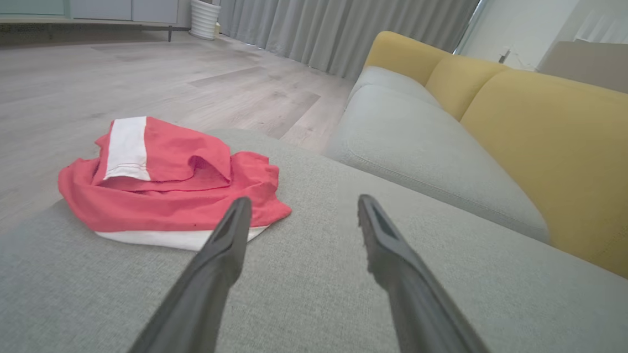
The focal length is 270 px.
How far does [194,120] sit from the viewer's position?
1.259 m

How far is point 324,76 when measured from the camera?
10.906 ft

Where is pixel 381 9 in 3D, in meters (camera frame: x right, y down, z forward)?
(0.809, -1.999, 3.255)

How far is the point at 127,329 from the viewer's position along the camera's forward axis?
0.548 feet

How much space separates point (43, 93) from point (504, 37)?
2.914m

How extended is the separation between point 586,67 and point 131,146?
1.785 m

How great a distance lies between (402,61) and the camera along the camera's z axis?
263.3 cm

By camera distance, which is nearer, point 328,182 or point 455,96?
point 328,182

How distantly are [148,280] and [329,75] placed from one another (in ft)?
11.842

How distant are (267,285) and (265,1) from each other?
4.022 meters

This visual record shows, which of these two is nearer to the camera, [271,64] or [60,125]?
[60,125]

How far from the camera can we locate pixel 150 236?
0.725 feet

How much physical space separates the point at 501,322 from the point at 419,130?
68.2 centimetres

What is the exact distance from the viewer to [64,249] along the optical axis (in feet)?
0.657

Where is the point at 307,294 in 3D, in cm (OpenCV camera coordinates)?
(-0.5, 9.9, 22.5)

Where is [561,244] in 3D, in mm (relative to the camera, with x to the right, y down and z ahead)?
(597, 164, 649)

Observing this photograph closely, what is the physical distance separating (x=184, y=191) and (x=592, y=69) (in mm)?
1708

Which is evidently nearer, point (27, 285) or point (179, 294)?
point (179, 294)

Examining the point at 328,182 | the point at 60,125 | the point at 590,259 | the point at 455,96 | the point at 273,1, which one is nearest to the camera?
the point at 328,182

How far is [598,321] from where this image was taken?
303 millimetres

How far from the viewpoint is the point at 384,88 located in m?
1.501

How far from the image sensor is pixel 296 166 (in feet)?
1.358

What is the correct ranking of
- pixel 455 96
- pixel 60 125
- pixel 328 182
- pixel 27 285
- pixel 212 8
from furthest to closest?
pixel 212 8, pixel 455 96, pixel 60 125, pixel 328 182, pixel 27 285
